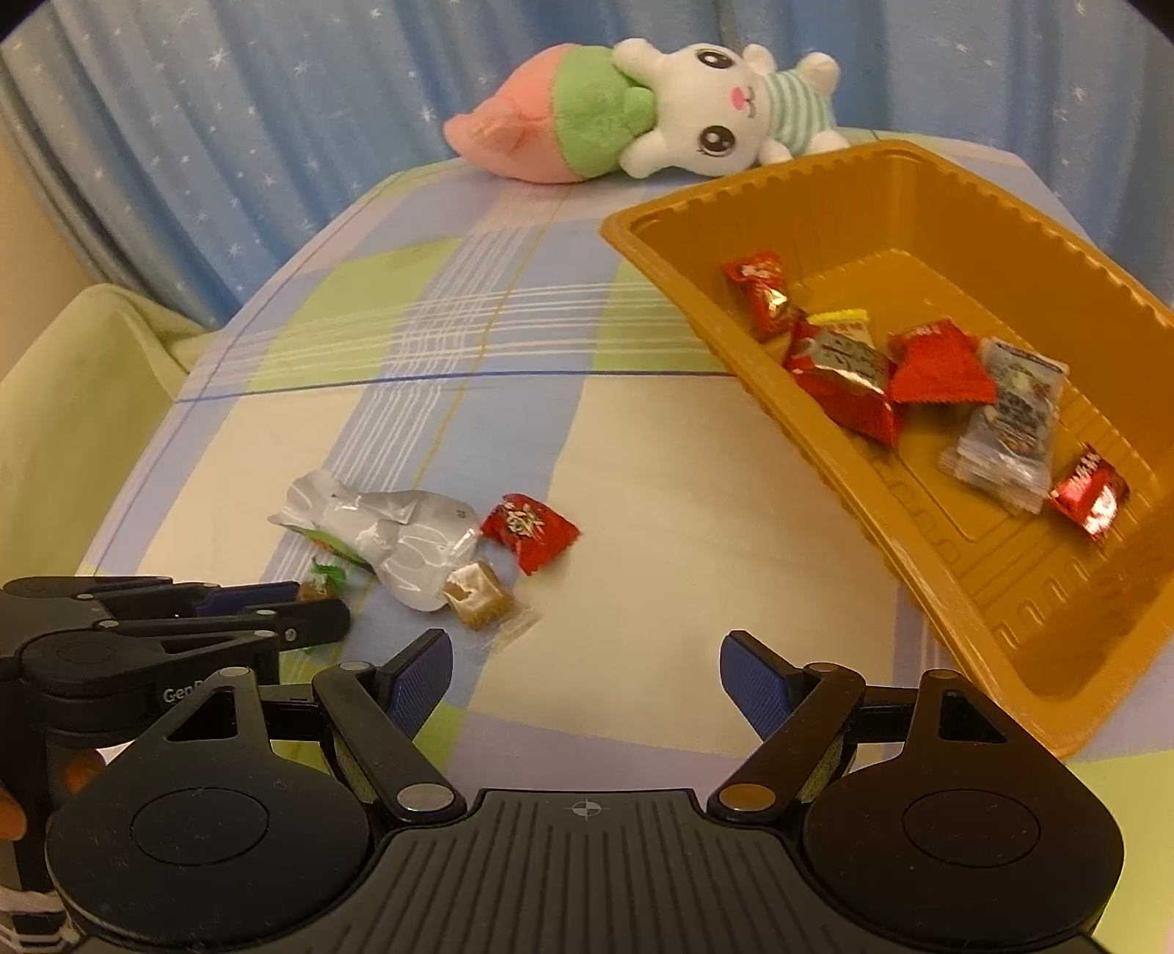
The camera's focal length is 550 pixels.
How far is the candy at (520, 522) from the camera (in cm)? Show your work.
Real span ≈ 3.0 cm
Opposite edges: (500, 503), (556, 555)
Span in the image = √((556 - 500)² + (555 - 503)²) = 76 px
Depth = focal length · real span / span in the image = 550 · 3.0 / 76 = 21.7 cm
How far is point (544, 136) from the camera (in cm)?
36.2
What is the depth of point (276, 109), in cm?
59.2
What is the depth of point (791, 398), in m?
0.153
